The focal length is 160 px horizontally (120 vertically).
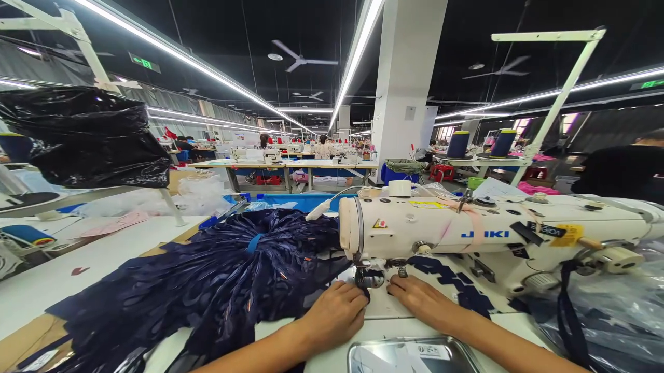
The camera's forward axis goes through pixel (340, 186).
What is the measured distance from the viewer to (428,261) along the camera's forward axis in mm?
405

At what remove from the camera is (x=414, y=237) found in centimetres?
23.2

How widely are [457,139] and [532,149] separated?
0.864 ft

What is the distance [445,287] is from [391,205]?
285 millimetres

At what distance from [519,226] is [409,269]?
25.0cm

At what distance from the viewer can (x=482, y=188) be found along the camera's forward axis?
687 mm

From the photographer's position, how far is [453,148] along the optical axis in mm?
527

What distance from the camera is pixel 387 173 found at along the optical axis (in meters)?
2.799

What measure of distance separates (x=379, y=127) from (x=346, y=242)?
279.2cm

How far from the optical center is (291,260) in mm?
331

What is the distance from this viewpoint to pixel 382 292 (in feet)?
1.058

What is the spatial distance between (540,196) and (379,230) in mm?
316

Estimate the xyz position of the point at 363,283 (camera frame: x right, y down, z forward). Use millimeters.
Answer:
(49, 273, 350)

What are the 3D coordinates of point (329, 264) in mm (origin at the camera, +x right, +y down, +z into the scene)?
(-25, 248, 394)

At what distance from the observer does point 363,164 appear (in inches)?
82.17

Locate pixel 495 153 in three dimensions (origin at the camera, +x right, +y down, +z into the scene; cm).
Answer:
(51.1, -14.6, 53.9)

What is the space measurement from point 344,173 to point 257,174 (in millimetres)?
2028

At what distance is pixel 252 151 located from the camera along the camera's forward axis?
2050mm
